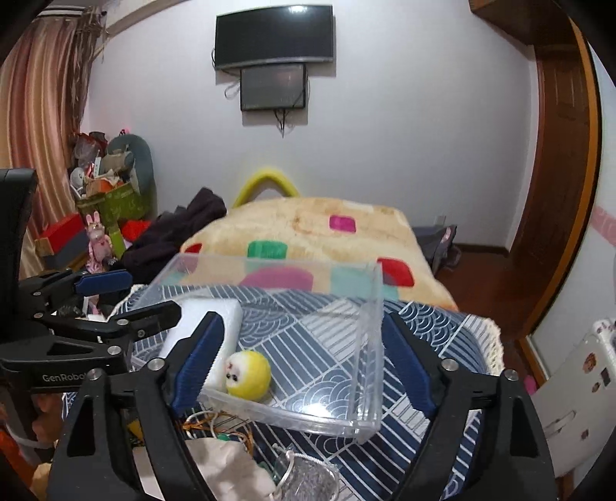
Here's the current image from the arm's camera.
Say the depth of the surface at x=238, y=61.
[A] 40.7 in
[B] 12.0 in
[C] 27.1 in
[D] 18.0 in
A
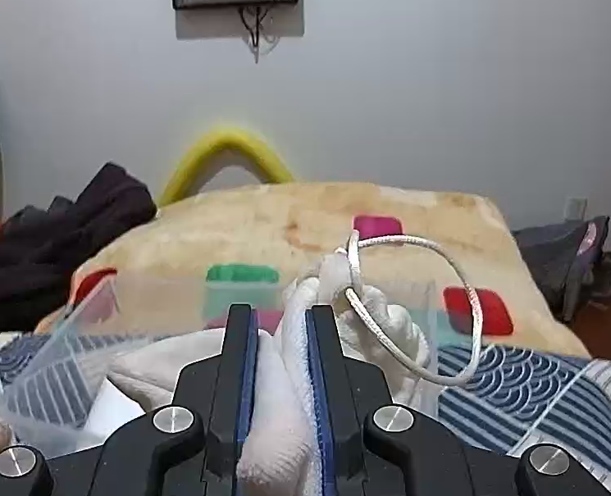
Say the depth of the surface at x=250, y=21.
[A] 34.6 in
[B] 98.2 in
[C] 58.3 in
C
